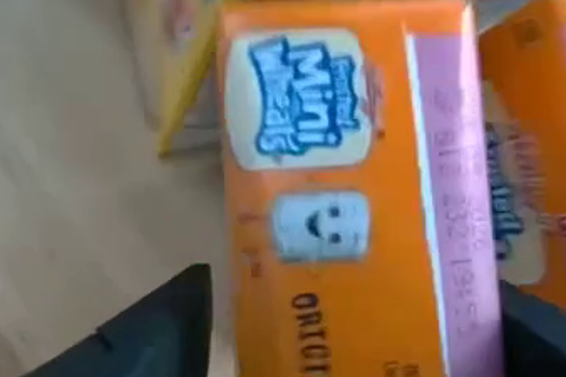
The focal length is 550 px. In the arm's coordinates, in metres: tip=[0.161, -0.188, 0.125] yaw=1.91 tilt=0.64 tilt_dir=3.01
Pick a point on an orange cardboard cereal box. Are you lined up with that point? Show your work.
Orange cardboard cereal box: at (354, 210)
Spot straight below the gripper: (341, 286)
Gap right in the picture ≈ -0.012 m (measured in the arm's xy plane; from this camera angle, the point appears right of the landing spot)
Gap up in the picture ≈ 0.011 m
Picture right, in the arm's axes = (cos(yaw), sin(yaw)) = (cos(1.91), sin(1.91)) = (-0.333, 0.943)
Picture up, in the arm's axes = (-sin(yaw), cos(yaw)) = (-0.943, -0.333)
Move = gap right × picture right + gap up × picture up = -0.012 × (-0.333, 0.943) + 0.011 × (-0.943, -0.333) = (-0.006, -0.015) m
Target = tip + move = (0.161, -0.188) + (-0.006, -0.015) = (0.155, -0.203) m
Distance to move = √((-0.006)² + (-0.015)²) = 0.016 m
Lined up (within 0.02 m)? 0.016 < 0.02, so yes
